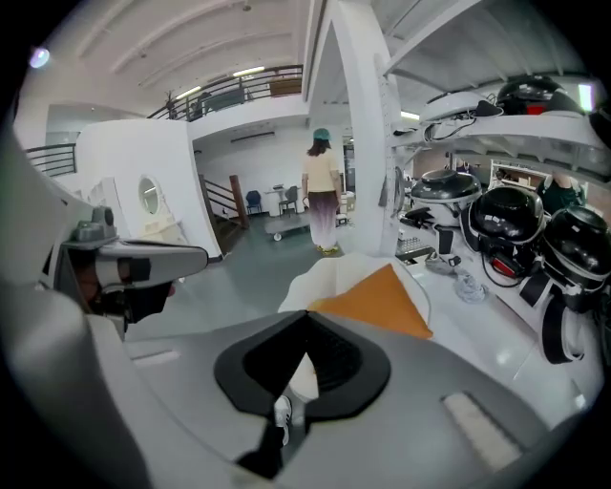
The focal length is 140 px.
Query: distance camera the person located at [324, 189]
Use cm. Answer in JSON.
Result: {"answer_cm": 144.3}
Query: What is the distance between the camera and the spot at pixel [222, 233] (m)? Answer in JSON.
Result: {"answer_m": 2.545}
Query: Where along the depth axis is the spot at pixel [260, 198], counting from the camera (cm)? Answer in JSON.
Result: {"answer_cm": 386.5}
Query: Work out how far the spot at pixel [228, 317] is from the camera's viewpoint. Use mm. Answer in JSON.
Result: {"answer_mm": 1086}
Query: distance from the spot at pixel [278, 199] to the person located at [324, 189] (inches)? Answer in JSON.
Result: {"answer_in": 104.0}
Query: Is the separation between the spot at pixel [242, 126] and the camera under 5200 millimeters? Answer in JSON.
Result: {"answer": true}
